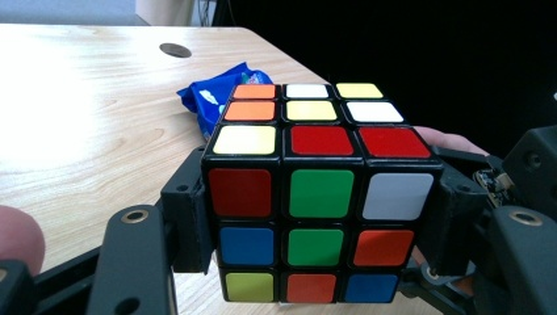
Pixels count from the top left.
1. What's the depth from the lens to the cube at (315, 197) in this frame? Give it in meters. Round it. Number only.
0.08
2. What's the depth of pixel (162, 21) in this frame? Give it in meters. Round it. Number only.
1.91
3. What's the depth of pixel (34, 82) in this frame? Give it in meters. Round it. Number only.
0.29
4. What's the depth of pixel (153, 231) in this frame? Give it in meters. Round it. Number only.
0.07
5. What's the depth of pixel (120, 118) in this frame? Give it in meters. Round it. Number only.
0.29
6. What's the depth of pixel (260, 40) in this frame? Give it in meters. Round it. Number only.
0.63
